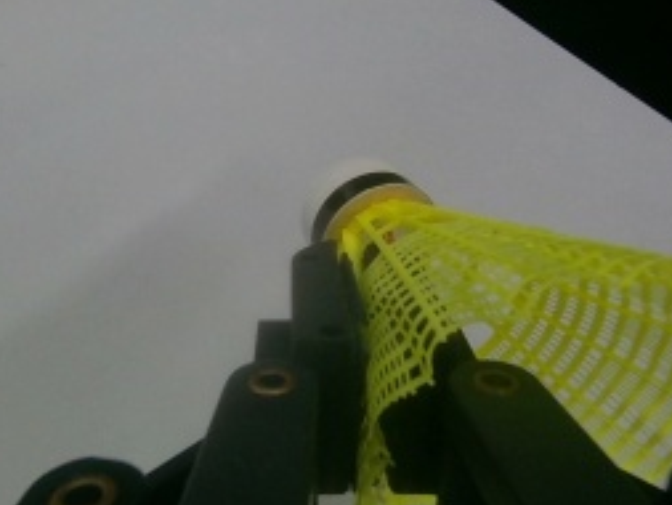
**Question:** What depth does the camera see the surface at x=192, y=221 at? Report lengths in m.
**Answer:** 0.186 metres

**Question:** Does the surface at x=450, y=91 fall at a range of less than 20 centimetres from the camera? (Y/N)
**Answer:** N

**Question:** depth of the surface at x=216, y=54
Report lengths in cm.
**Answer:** 23.9 centimetres

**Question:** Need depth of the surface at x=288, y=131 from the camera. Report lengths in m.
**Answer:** 0.228 metres

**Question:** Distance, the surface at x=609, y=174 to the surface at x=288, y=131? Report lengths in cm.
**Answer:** 16.4 centimetres

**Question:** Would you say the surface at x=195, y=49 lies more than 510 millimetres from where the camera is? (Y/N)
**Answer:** N

